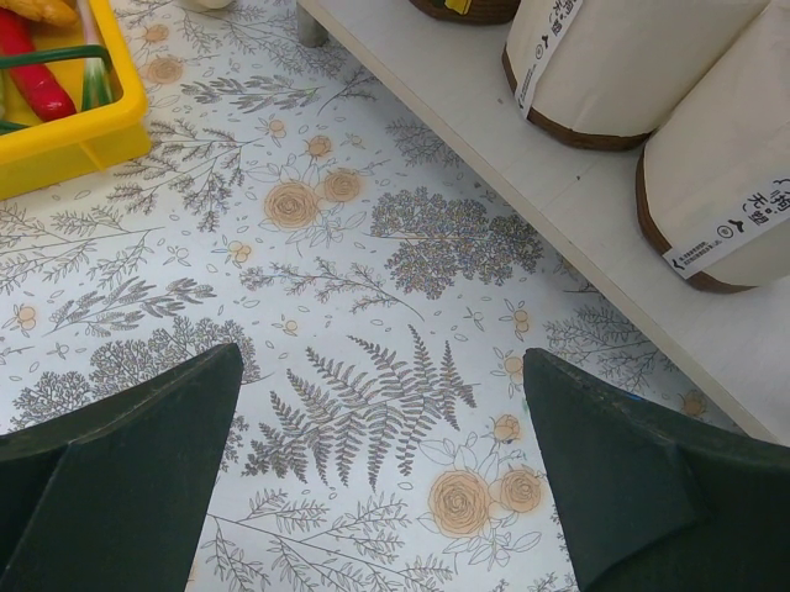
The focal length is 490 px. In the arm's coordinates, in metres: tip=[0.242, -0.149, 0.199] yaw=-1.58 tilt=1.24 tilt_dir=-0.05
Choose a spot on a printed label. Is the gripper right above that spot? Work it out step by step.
Printed label: at (714, 239)
Going straight down, the gripper lands at: (347, 423)
Gap right in the image ≈ 0.185 m
Gap up in the image ≈ 0.087 m
Image right, in the arm's axes = (cos(yaw), sin(yaw)) = (cos(-1.58), sin(-1.58)) = (-0.009, -1.000)
Image up, in the arm's axes = (-sin(yaw), cos(yaw)) = (1.000, -0.009)
Move = gap right · image right + gap up · image up = 0.185 · (-0.009, -1.000) + 0.087 · (1.000, -0.009) = (0.085, -0.186) m
New position = tip + move = (0.242, -0.149) + (0.085, -0.186) = (0.327, -0.335) m
Distance to move = √(0.085² + (-0.186)²) = 0.205 m
Lined up (within 0.02 m)? 0.205 ≥ 0.02, so no
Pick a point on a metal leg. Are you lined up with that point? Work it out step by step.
Metal leg: at (314, 36)
Going straight down, the gripper lands at: (347, 423)
Gap right in the image ≈ -0.041 m
Gap up in the image ≈ 0.309 m
Image right, in the arm's axes = (cos(yaw), sin(yaw)) = (cos(-1.58), sin(-1.58)) = (-0.009, -1.000)
Image up, in the arm's axes = (-sin(yaw), cos(yaw)) = (1.000, -0.009)
Move = gap right · image right + gap up · image up = -0.041 · (-0.009, -1.000) + 0.309 · (1.000, -0.009) = (0.309, 0.038) m
New position = tip + move = (0.242, -0.149) + (0.309, 0.038) = (0.551, -0.111) m
Distance to move = √(0.309² + 0.038²) = 0.311 m
Lined up (within 0.02 m)? 0.311 ≥ 0.02, so no
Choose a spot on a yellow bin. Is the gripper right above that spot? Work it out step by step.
Yellow bin: at (42, 154)
Going straight down, the gripper lands at: (347, 423)
Gap right in the image ≈ -0.207 m
Gap up in the image ≈ 0.160 m
Image right, in the arm's axes = (cos(yaw), sin(yaw)) = (cos(-1.58), sin(-1.58)) = (-0.009, -1.000)
Image up, in the arm's axes = (-sin(yaw), cos(yaw)) = (1.000, -0.009)
Move = gap right · image right + gap up · image up = -0.207 · (-0.009, -1.000) + 0.160 · (1.000, -0.009) = (0.162, 0.206) m
New position = tip + move = (0.242, -0.149) + (0.162, 0.206) = (0.404, 0.057) m
Distance to move = √(0.162² + 0.206²) = 0.262 m
Lined up (within 0.02 m)? 0.262 ≥ 0.02, so no
